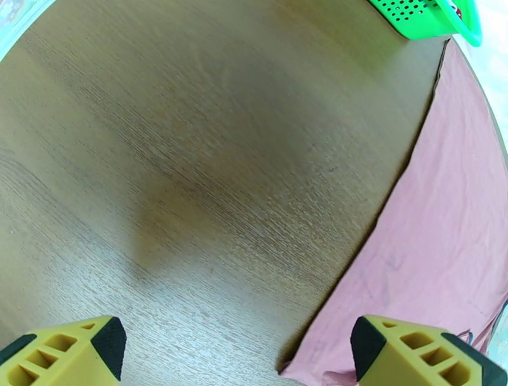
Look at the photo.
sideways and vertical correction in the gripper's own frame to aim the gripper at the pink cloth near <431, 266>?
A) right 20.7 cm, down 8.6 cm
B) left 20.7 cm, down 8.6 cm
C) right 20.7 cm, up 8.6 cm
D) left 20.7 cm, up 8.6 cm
A) right 20.7 cm, down 8.6 cm
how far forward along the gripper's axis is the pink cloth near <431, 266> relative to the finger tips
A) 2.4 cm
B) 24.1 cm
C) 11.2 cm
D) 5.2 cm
C) 11.2 cm
